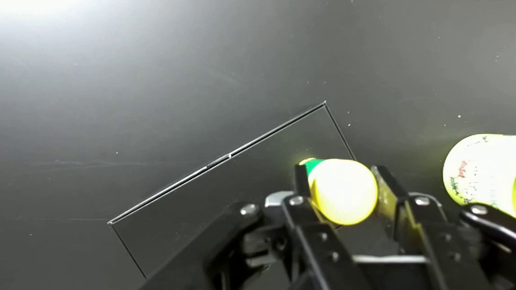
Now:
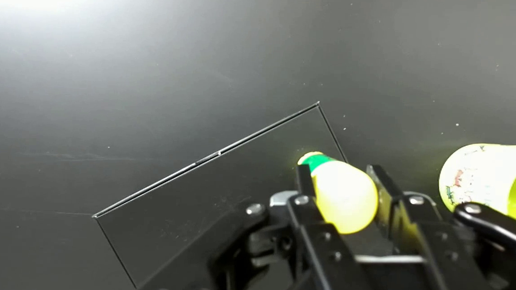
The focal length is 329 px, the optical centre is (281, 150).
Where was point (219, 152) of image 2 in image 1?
[229, 155]
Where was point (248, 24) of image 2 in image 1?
[250, 25]
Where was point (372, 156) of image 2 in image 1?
[378, 151]
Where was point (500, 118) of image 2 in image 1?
[501, 108]
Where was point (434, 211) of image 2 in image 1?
on the gripper
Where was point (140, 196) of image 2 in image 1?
[155, 200]
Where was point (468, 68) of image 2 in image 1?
[469, 60]
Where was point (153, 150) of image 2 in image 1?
[161, 154]
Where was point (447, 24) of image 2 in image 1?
[447, 17]
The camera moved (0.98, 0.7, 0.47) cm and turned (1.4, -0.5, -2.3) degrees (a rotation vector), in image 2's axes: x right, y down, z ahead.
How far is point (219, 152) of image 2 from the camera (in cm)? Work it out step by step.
In image 1: (229, 155)
Lens distortion: small
Without the rotation = (229, 155) rotated by (-1.4, 0.5, 2.3) degrees = (232, 161)
Shift in x = 232 - 219 = 13 px
Pixels from centre = 232 - 281 = -49 px
Depth = (focal length * move right - pixels from centre * move ahead) / shift = (329 * 0.98 - (-49) * 0.47) / 13 = (322.42 - (-23.03)) / 13 = 345.45 / 13 = 26.6 cm
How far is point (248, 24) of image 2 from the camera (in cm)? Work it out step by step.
In image 1: (250, 25)
Lens distortion: small
Without the rotation = (250, 25) rotated by (-1.4, 0.5, 2.3) degrees = (258, 33)
Shift in x = 258 - 248 = 10 px
Pixels from centre = 258 - 281 = -23 px
Depth = (focal length * move right - pixels from centre * move ahead) / shift = (329 * 0.98 - (-23) * 0.47) / 10 = (322.42 - (-10.81)) / 10 = 333.23 / 10 = 33.3 cm
